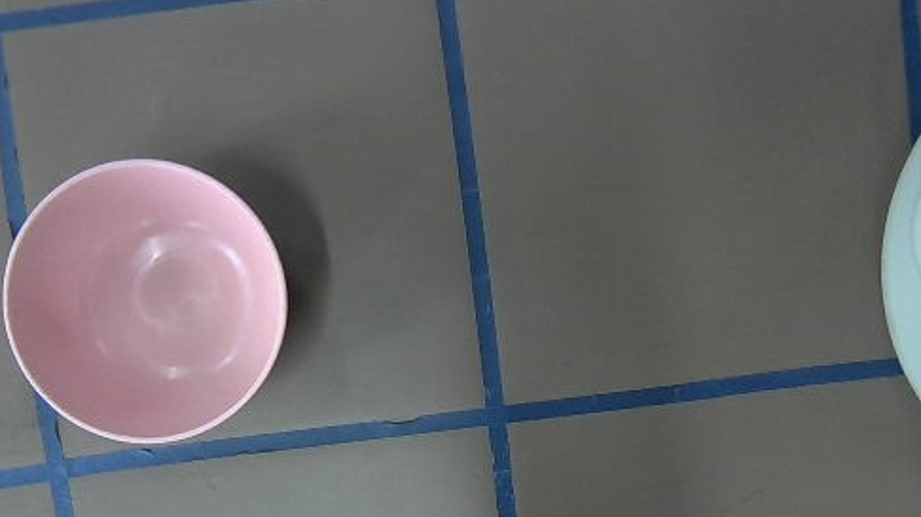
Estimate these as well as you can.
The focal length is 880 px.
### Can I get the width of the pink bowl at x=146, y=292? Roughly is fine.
approximately 13 centimetres

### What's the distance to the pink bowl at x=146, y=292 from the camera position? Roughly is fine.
approximately 46 centimetres

